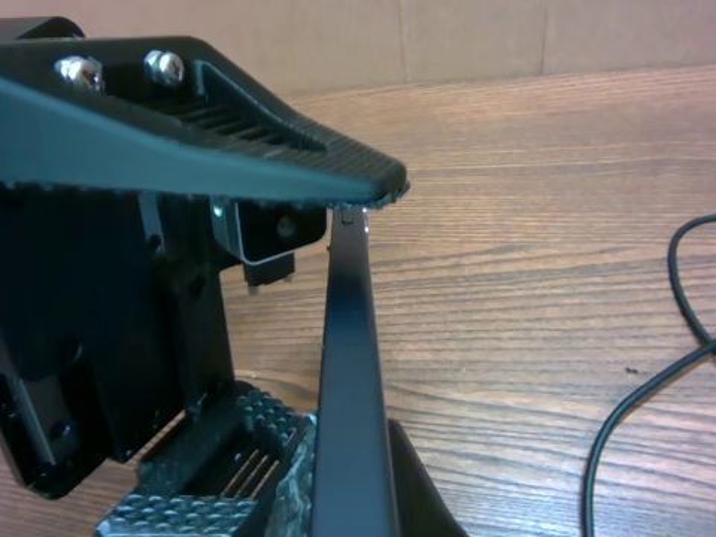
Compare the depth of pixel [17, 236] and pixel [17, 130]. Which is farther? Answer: Pixel [17, 236].
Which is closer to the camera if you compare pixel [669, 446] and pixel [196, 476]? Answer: Pixel [196, 476].
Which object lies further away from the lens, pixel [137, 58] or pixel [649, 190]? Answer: Pixel [649, 190].
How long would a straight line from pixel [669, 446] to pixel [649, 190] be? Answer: 20.5 centimeters.
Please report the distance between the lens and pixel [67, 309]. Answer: 11.7 centimeters.
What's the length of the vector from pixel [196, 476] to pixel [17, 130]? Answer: 11.3 centimeters.
